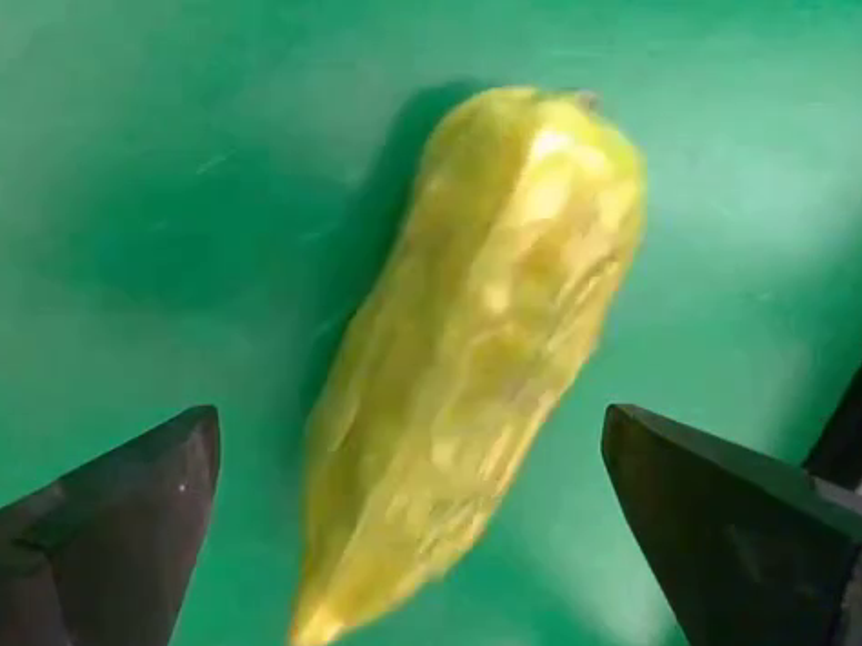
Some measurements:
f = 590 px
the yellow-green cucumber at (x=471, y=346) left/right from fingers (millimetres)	10 right
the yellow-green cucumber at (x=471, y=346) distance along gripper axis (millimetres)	10
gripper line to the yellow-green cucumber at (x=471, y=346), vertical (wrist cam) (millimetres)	12 up
